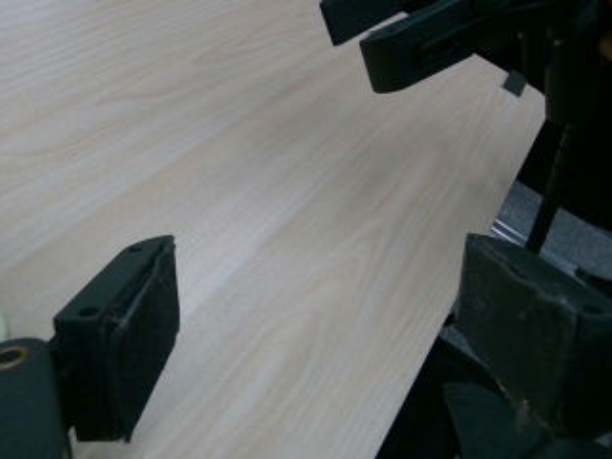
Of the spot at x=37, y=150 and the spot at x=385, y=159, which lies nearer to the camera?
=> the spot at x=37, y=150
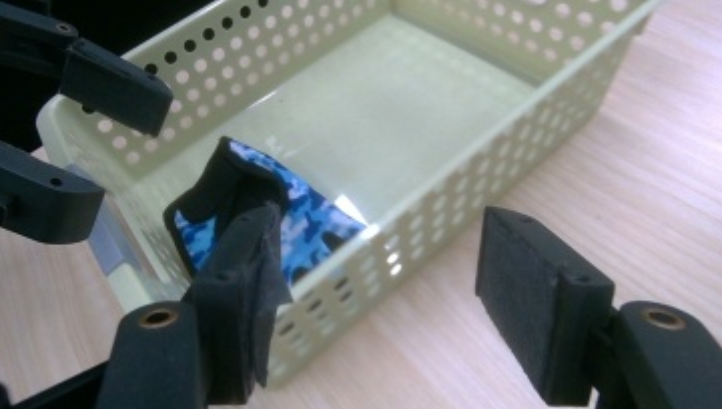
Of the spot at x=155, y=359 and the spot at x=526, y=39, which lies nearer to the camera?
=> the spot at x=155, y=359
